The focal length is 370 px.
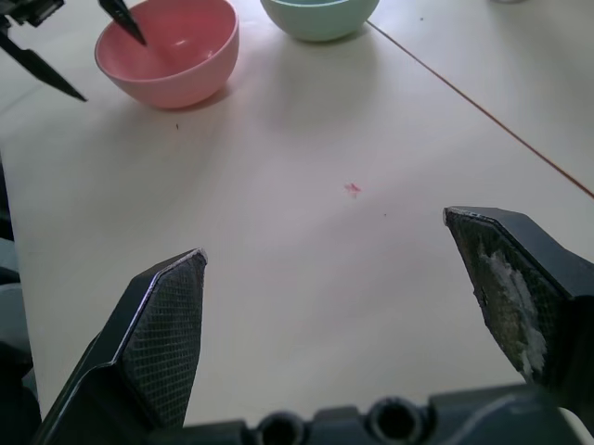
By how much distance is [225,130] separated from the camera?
1.026ft

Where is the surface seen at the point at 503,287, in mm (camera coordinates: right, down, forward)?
(43, 13, 74)

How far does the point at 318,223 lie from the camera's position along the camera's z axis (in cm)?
25.8

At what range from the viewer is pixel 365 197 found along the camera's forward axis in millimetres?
270

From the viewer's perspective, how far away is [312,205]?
267mm

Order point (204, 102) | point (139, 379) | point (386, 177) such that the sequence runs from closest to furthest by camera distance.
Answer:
point (139, 379) → point (386, 177) → point (204, 102)

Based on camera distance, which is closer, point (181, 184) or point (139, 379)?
point (139, 379)

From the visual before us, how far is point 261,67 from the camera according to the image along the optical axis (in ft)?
1.161

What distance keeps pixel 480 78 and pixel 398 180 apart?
15.2 centimetres

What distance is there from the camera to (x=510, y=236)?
71mm

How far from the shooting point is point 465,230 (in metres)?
0.090

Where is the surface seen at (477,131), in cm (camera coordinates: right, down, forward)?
(15.5, -7.6, 30.3)

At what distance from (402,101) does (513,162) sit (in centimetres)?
10.5

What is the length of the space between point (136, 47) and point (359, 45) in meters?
0.219

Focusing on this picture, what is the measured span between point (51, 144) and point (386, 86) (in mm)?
313

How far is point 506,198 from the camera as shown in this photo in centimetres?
26.6

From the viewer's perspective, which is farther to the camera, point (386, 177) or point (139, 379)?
point (386, 177)

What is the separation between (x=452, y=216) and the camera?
9.8 centimetres

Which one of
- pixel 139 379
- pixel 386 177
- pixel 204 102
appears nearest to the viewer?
pixel 139 379

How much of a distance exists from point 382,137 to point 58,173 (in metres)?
0.280

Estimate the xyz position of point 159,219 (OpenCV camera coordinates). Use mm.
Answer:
(-101, -2, 279)

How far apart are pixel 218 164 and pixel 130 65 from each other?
0.149 meters

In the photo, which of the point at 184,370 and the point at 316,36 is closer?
the point at 184,370
